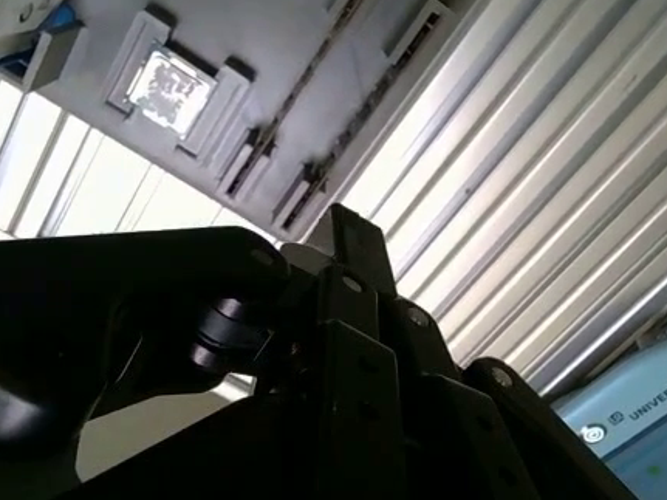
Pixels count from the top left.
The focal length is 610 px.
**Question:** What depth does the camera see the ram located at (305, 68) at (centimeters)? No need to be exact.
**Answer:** 32 cm

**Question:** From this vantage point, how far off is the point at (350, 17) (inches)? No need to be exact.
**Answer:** 12 in

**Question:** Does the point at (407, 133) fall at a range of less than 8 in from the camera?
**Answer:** No

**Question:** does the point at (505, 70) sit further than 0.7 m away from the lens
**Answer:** No

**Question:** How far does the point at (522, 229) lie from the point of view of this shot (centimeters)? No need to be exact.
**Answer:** 37 cm

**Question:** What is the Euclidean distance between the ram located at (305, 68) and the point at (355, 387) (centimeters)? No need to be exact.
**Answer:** 26 cm

